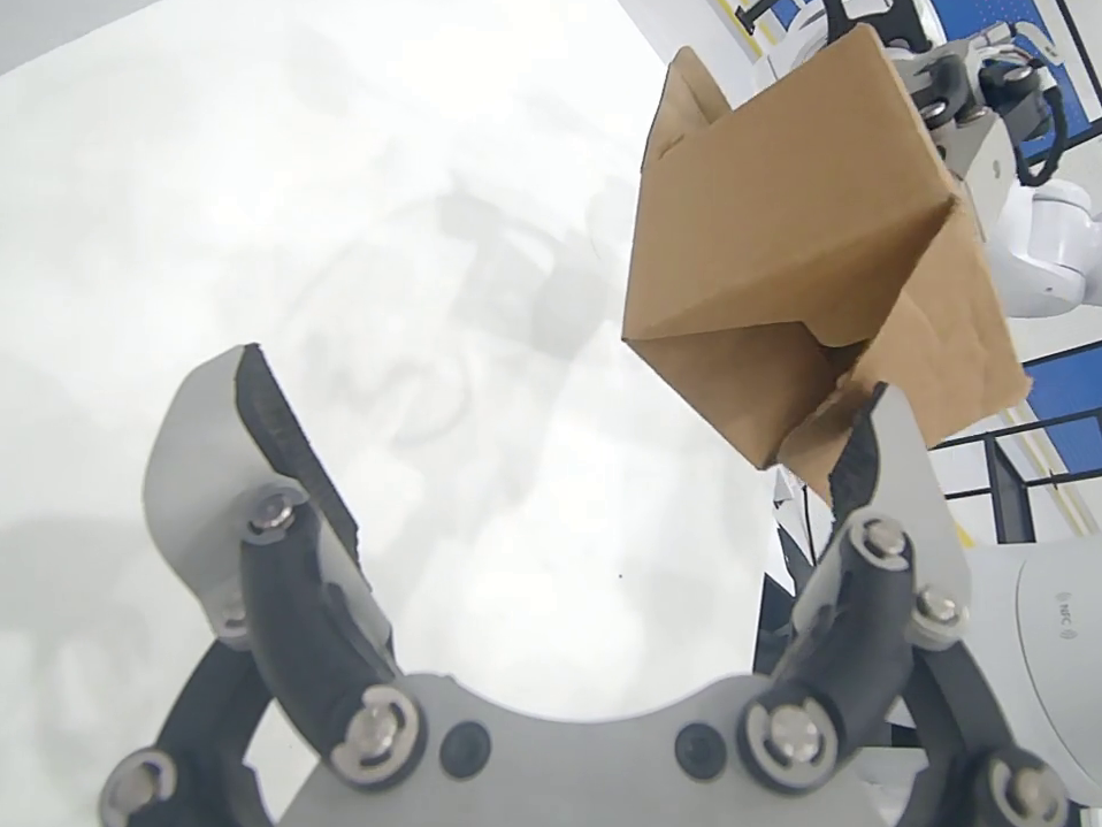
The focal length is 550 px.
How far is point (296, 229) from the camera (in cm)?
29.3
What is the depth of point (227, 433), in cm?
7.5
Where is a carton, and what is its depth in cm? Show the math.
Pixel: (810, 258)
Edge pixels: (626, 340), (949, 175)
Span in pixels = sqrt((949 - 626)**2 + (340 - 175)**2) = 363 px
True span ~ 8.1 cm
Distance = focal length * true span / span in pixels = 550 * 8.1 / 363 = 12.3 cm
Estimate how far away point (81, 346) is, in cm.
21.4
